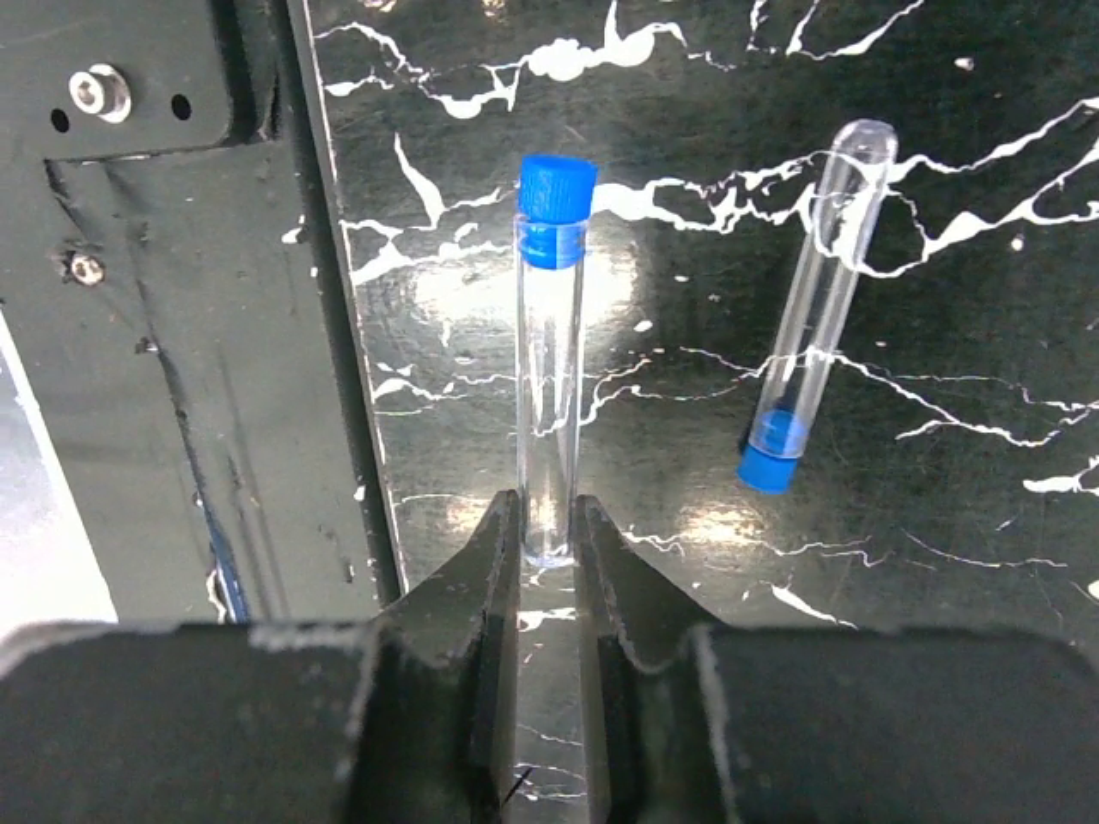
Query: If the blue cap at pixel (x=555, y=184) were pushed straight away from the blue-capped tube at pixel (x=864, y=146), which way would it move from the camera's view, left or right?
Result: left
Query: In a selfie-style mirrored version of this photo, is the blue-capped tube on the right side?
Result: no
